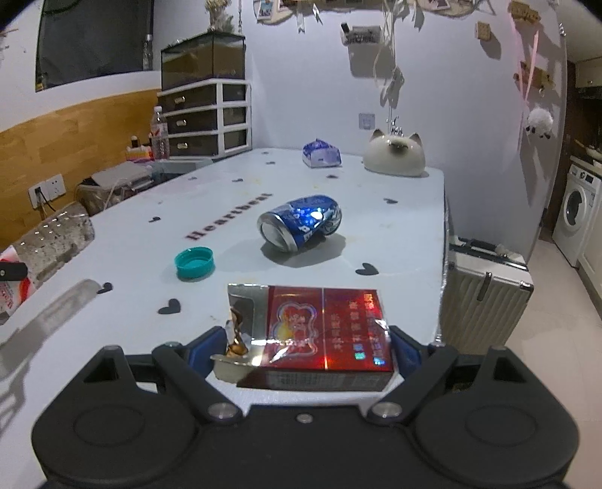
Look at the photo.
(1) What's the distance from my viewpoint to the spot at <530, 306>? (in centimeters)
Solution: approx. 130.1 centimetres
(2) Estimate how far from the lens the spot at <373, 284> is. (in centimeters)
Solution: approx. 30.4 centimetres
(3) Estimate how far the spot at <373, 284> lies from the spot at <530, 306> in the physical scene. (in centimeters)
Solution: approx. 165.6 centimetres
(4) Which is the more distant of the spot at <293, 339> and the spot at <432, 130>?
Solution: the spot at <432, 130>
(5) The spot at <319, 384> — depth? (in centimeters)
Solution: approx. 11.1 centimetres
(6) Need the farther of the spot at <118, 242> and the spot at <519, 269> from the camera.
Solution: the spot at <519, 269>
